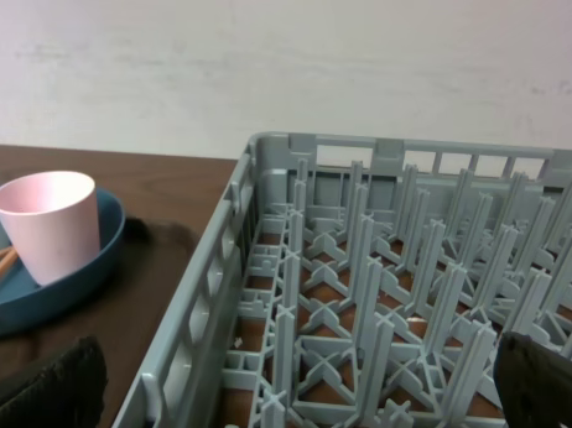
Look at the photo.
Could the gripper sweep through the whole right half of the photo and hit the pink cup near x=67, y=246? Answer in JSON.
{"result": "no"}

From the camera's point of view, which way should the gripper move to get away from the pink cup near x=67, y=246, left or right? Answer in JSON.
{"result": "right"}

